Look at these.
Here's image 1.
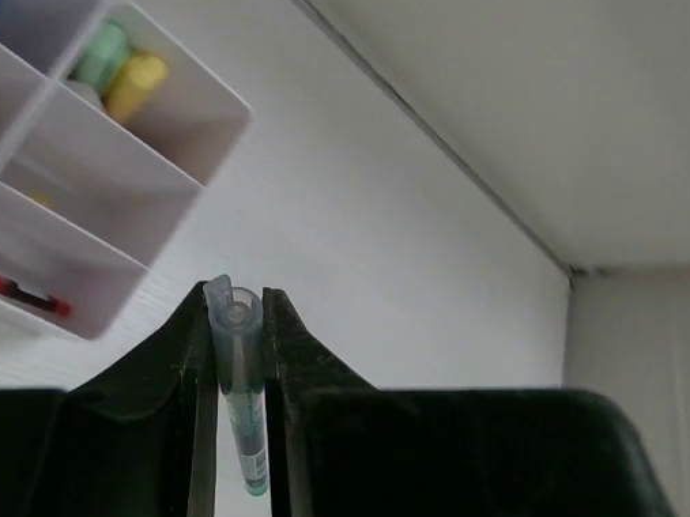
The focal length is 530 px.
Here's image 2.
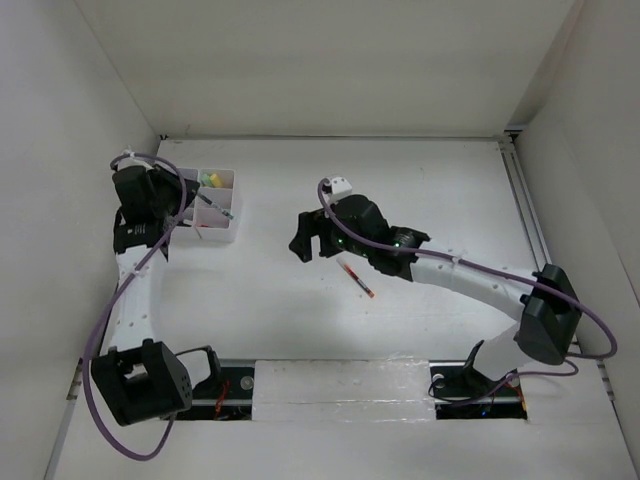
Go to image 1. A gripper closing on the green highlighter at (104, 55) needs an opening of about 1.9 centimetres.
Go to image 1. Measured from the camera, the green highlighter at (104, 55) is 26.3 centimetres away.
